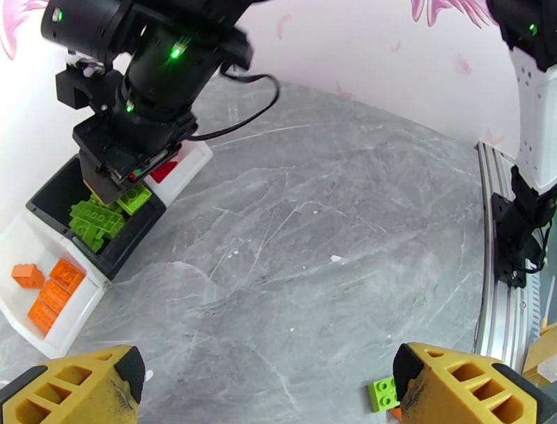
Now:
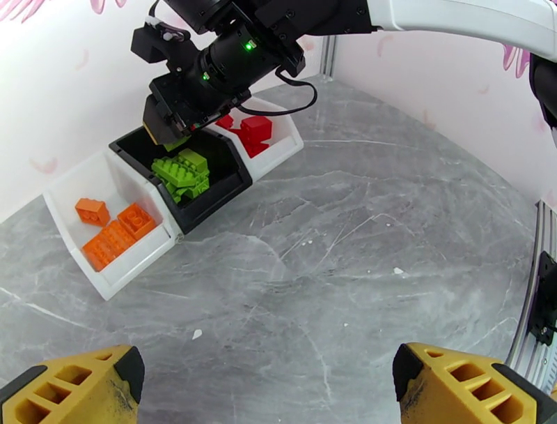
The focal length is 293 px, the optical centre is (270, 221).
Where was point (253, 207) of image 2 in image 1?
[173, 231]
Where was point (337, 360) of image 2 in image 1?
[292, 367]
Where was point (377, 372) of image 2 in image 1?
[338, 368]
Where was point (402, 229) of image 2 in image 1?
[331, 212]
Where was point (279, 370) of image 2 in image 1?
[237, 392]
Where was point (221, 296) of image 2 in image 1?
[161, 332]
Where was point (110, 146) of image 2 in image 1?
[26, 206]
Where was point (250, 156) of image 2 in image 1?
[158, 181]
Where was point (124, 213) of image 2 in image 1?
[54, 271]
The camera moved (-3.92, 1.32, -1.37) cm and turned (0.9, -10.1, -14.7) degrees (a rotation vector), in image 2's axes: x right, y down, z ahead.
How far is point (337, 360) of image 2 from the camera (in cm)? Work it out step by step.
In image 1: (292, 367)
Lens distortion: too large to triangulate
Depth by eye ≈ 26.5 cm
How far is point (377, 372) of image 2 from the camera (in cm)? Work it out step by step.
In image 1: (338, 368)
Lens distortion: too large to triangulate
Depth by eye ≈ 25.5 cm
